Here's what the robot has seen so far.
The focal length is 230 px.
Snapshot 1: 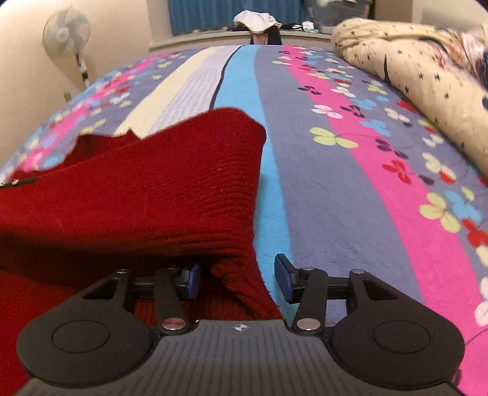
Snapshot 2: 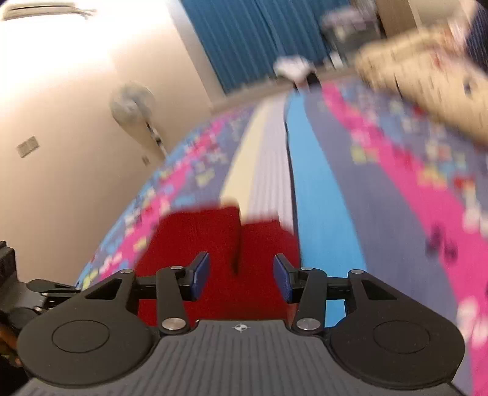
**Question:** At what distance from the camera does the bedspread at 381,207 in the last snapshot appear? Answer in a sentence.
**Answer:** I'd say 0.354 m.

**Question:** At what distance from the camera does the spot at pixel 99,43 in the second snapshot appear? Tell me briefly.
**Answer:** Estimated at 1.590 m.

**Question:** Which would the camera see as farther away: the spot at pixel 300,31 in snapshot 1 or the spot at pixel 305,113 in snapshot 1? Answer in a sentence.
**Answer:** The spot at pixel 300,31 in snapshot 1 is further away.

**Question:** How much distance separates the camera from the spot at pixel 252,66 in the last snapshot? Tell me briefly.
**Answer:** About 2.292 m from the camera.

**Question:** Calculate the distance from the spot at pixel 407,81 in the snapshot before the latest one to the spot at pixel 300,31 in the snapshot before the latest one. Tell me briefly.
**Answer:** roughly 1.455 m

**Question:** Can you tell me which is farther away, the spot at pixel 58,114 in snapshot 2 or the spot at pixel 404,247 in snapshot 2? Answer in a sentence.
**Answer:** The more distant is the spot at pixel 58,114 in snapshot 2.

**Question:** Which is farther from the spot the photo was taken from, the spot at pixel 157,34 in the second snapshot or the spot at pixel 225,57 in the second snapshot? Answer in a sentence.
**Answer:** The farther one is the spot at pixel 225,57 in the second snapshot.

